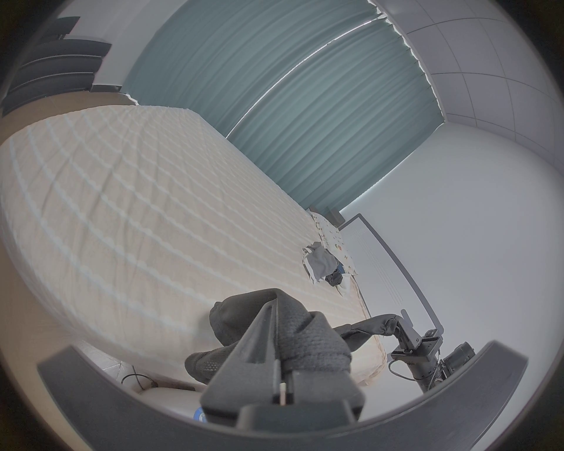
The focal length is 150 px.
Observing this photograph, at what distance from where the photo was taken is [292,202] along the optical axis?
1458mm

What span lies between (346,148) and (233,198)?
5.168ft

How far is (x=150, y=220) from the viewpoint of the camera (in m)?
0.30

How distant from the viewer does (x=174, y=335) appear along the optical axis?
0.649 ft

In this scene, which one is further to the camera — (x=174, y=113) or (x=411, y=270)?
(x=411, y=270)

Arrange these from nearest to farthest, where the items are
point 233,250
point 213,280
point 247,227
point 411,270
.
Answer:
1. point 213,280
2. point 233,250
3. point 247,227
4. point 411,270

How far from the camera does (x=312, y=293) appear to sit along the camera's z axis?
2.148ft

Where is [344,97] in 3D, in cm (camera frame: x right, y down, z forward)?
(67.9, -137.8, 126.0)

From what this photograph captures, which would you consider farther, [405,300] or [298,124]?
[298,124]

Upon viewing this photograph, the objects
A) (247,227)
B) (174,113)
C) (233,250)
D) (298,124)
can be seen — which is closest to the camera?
(233,250)

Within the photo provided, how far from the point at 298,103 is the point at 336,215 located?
142.7 cm

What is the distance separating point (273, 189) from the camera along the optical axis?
4.145 feet

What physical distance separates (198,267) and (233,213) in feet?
0.97

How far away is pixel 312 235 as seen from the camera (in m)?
1.23

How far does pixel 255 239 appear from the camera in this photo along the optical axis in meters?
0.60

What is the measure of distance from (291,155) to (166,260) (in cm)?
165.4

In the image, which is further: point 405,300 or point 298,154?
point 298,154

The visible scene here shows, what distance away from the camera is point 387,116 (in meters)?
1.35

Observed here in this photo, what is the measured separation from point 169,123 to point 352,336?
1113mm

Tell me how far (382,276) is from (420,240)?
466 millimetres

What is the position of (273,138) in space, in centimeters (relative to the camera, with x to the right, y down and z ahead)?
(-8.6, -94.6, 151.7)

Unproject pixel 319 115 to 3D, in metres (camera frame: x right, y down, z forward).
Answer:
(0.415, -1.170, 1.388)

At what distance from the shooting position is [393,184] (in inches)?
62.57
